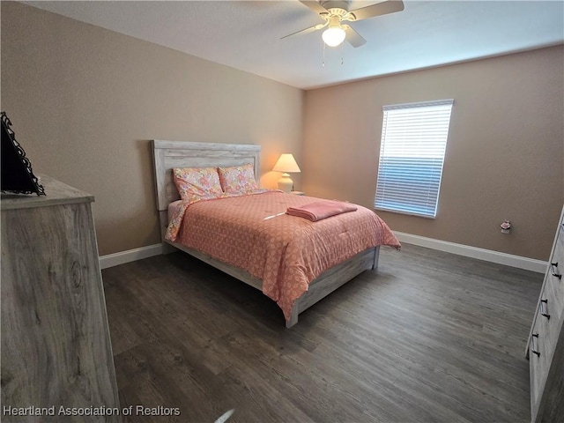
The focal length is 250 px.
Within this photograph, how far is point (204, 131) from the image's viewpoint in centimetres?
341

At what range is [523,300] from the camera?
2.31 meters

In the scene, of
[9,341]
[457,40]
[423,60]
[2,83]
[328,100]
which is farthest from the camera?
[328,100]

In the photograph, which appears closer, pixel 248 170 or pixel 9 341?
pixel 9 341

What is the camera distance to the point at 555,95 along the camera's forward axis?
2641 millimetres

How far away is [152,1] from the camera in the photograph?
78.8 inches

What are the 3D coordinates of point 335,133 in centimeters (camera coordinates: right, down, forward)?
(93, -135, 440)

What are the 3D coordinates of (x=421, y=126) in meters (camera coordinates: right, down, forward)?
(1.94, -1.18, 3.51)

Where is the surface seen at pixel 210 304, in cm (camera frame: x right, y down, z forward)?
(-61, 80, 217)

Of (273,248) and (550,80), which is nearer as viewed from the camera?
(273,248)

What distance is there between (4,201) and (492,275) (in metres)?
3.82

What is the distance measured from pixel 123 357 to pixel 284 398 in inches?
40.6

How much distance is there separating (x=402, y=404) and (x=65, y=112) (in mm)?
3424

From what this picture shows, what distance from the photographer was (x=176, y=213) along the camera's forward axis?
2789mm

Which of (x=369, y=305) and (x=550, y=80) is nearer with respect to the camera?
(x=369, y=305)

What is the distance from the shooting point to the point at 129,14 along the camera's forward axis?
2.21 m

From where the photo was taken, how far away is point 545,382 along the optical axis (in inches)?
45.0

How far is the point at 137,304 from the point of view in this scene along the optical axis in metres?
2.13

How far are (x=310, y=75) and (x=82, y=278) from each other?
383 cm

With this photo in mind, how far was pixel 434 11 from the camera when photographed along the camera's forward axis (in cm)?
203

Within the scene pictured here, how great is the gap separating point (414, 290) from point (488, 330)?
63cm

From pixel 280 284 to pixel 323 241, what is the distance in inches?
19.3

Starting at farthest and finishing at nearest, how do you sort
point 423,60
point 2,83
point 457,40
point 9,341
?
point 423,60 → point 457,40 → point 2,83 → point 9,341
